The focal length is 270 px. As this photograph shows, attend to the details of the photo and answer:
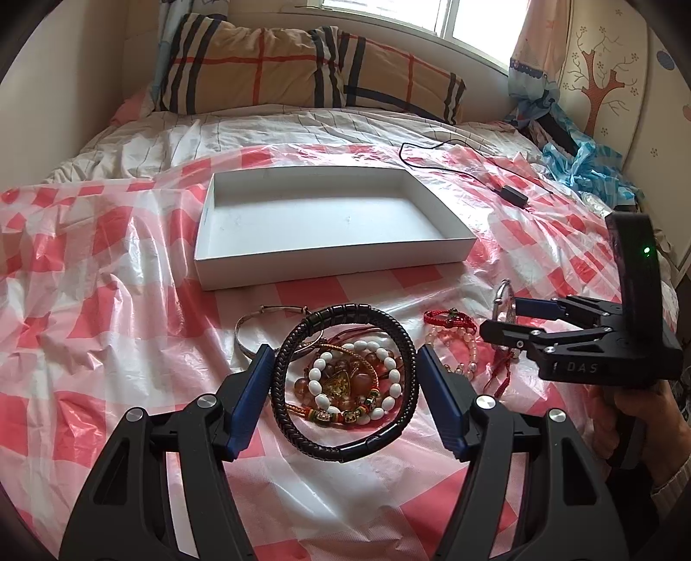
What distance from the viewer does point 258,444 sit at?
5.03 inches

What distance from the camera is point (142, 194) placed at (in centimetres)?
25.0

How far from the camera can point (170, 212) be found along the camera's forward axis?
9.99 inches

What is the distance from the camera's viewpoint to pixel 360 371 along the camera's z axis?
0.175 metres

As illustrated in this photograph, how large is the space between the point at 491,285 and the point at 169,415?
31.4 cm

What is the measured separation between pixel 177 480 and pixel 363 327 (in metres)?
0.173

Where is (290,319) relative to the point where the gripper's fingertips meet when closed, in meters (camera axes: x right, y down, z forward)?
(-0.042, -0.005, 0.077)

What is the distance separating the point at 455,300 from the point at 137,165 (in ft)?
2.055

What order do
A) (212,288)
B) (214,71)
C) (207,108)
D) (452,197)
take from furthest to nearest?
(207,108) → (214,71) → (452,197) → (212,288)

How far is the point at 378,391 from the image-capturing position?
0.162 metres

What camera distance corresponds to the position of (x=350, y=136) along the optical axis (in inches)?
23.35

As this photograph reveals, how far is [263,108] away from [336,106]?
25.1 centimetres

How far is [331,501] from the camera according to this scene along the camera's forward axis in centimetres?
9.9

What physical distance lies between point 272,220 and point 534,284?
334 millimetres

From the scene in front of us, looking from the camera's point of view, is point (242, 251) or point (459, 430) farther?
point (242, 251)

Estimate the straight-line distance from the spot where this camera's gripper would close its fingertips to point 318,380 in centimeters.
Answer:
4.5

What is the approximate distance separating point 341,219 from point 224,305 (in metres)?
0.175

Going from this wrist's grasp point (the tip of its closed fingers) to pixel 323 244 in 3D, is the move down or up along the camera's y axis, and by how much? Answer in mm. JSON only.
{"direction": "up", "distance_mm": 74}

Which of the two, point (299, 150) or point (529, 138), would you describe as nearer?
point (299, 150)

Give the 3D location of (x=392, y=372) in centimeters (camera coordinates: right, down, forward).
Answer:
(3.3, 6.1, 17.0)

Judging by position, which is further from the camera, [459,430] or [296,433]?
[296,433]

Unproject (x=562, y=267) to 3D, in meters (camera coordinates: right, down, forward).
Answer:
(0.340, -0.022, 0.312)

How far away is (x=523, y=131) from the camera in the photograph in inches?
40.77

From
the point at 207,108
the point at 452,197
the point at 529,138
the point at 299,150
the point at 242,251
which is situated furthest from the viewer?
the point at 529,138

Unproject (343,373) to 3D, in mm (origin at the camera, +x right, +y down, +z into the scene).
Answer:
(0, 62, 173)

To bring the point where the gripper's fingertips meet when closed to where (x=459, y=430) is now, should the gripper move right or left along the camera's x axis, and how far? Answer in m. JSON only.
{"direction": "right", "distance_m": 0.034}

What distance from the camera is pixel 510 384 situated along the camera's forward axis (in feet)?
0.590
